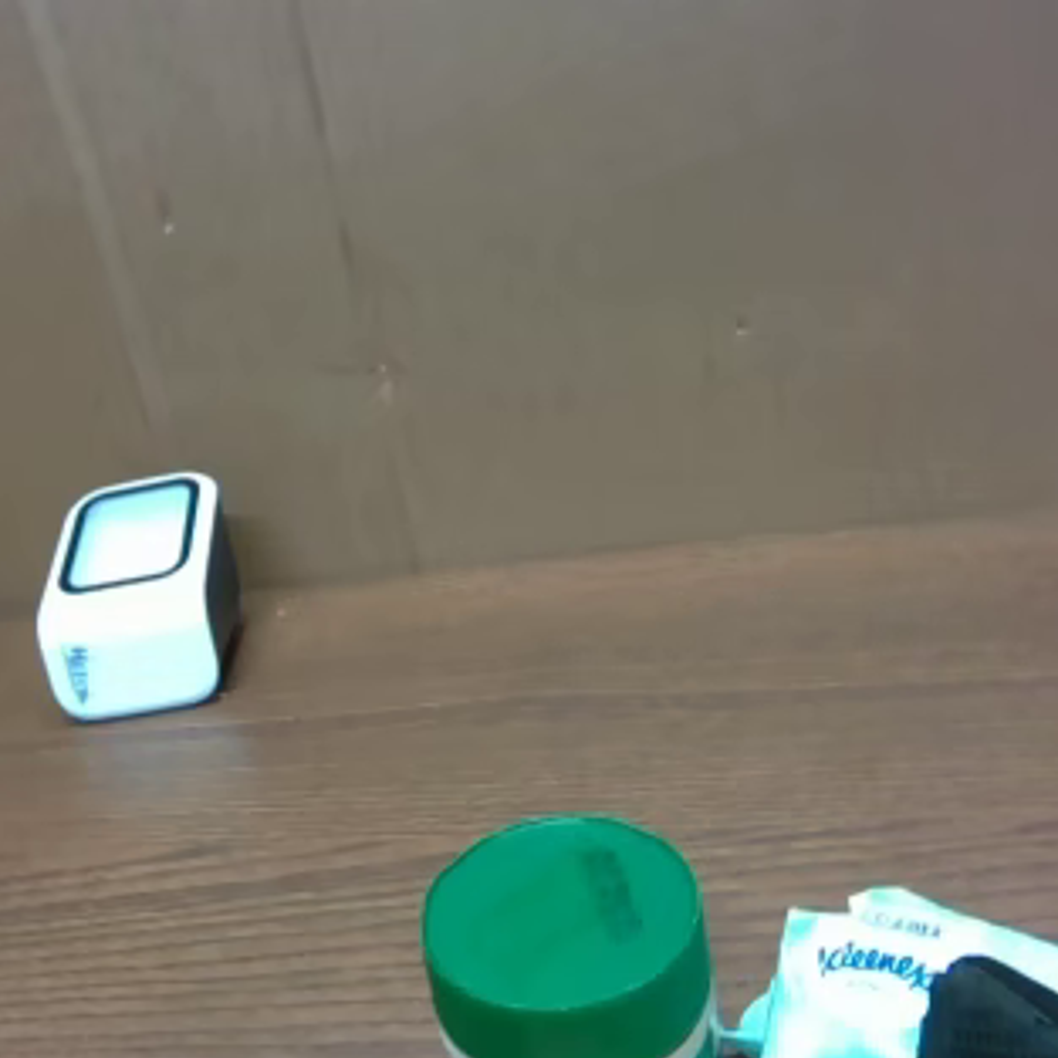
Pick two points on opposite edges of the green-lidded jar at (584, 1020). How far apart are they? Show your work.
Actual size ≈ 6.0 cm
Edge pixels: (443, 1043), (713, 1001)
Size in the image = √((713 − 443)² + (1043 − 1001)²) = 273 px
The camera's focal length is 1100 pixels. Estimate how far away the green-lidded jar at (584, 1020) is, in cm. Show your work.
Distance = focal length × actual size ÷ size in the image = 1100 × 6.0 ÷ 273 = 24.2 cm
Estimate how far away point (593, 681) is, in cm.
50.0
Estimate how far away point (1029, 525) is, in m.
0.546
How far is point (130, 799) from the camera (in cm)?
49.3
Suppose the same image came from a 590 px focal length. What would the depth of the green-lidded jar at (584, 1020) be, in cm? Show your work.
Distance = focal length × actual size ÷ size in the image = 590 × 6.0 ÷ 273 = 13.0 cm
